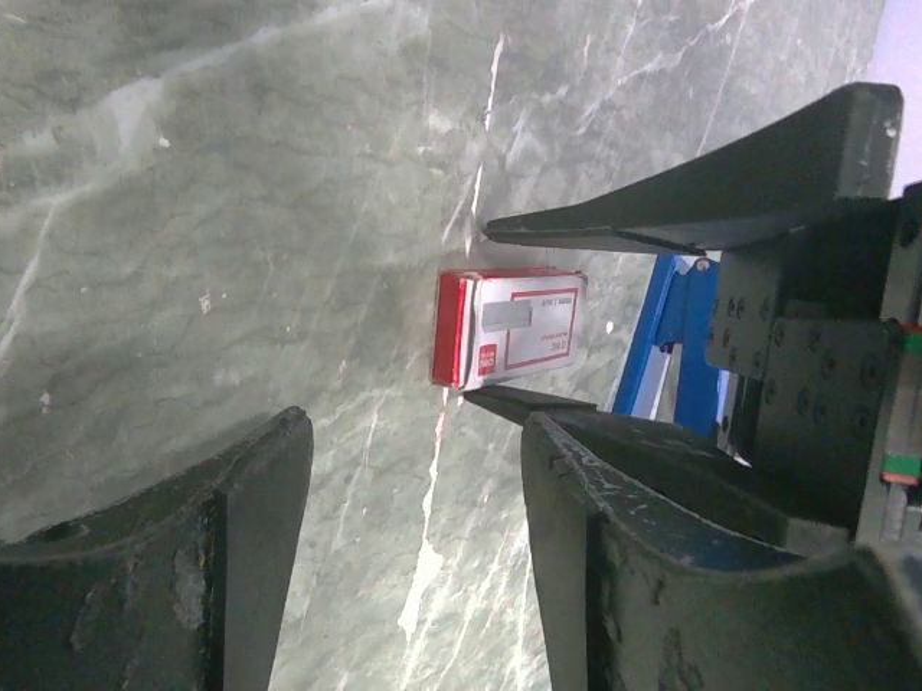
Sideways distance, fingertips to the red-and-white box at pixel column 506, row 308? right: 28 mm
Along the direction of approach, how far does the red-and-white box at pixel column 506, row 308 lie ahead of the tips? 65 mm
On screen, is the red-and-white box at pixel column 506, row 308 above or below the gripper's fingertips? above
